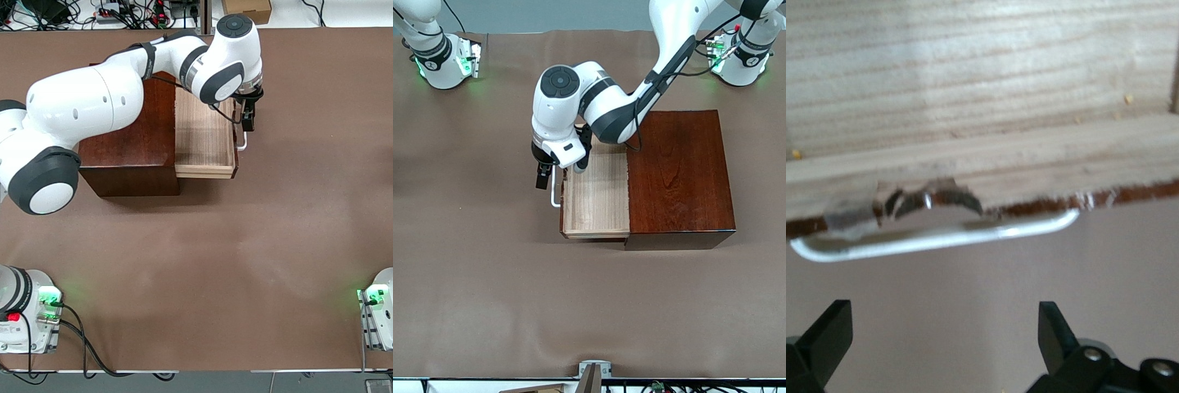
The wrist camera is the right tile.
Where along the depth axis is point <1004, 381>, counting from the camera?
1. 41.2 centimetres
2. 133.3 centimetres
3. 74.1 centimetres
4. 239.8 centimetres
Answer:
1. 41.2 centimetres
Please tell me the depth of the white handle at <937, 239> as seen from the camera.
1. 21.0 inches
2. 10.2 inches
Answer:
2. 10.2 inches
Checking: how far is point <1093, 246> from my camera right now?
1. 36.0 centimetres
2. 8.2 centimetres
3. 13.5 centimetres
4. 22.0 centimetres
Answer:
1. 36.0 centimetres
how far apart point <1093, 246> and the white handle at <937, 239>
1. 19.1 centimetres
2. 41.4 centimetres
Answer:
1. 19.1 centimetres
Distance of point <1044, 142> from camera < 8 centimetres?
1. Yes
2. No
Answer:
2. No
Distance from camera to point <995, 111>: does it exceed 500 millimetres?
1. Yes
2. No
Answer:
2. No
